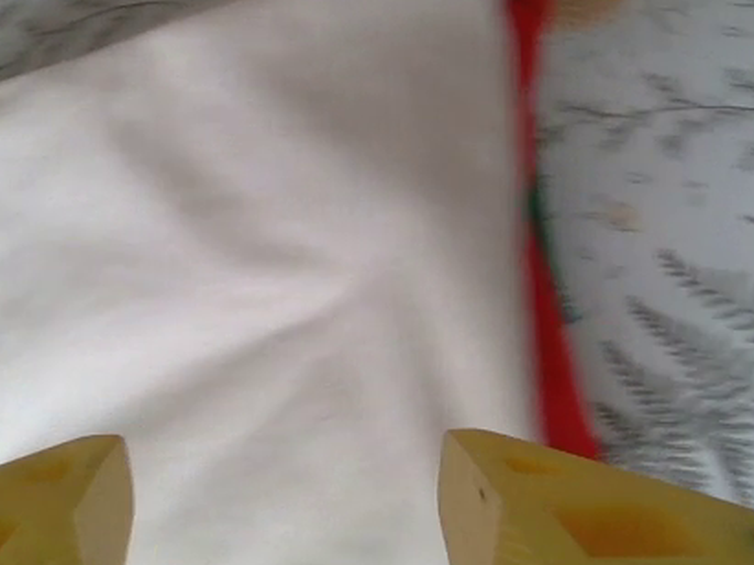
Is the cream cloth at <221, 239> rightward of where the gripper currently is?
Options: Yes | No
No
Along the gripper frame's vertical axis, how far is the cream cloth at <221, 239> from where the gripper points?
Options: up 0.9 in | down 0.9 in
down 0.9 in
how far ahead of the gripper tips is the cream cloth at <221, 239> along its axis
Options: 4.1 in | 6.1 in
4.1 in
